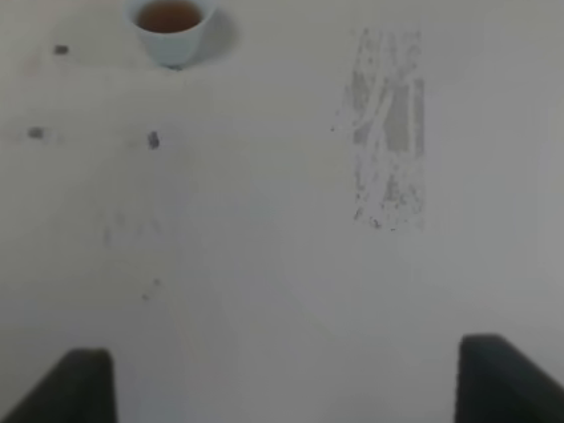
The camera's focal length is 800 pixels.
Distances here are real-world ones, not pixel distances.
The direct distance between pixel (208, 178) and pixel (471, 326) works out to 0.170 m.
Measured from the camera, pixel (212, 262) is 0.439 m away.
Pixel (208, 178) appears at a camera distance of 0.474 m.
The camera is separated from pixel (8, 148) by 0.485 m.
